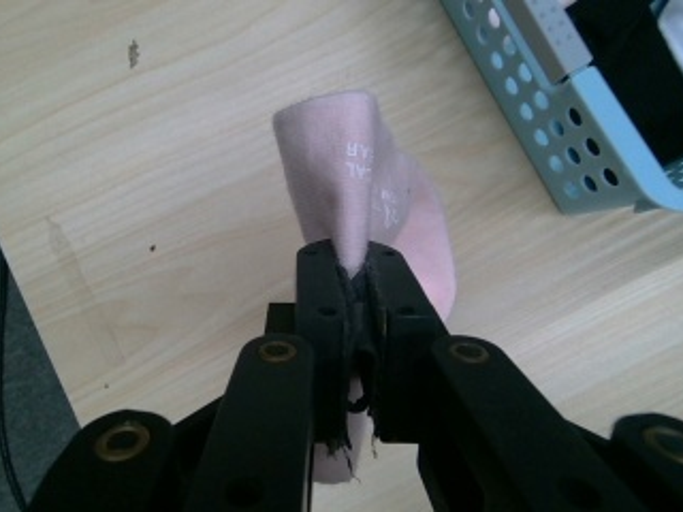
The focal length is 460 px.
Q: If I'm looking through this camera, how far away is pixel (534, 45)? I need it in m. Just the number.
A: 0.187
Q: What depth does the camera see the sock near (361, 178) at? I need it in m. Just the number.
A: 0.112
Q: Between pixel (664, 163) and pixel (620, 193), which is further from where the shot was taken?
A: pixel (664, 163)
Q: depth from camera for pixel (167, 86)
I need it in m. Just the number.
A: 0.251
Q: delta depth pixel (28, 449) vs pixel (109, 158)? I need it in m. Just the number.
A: 0.593
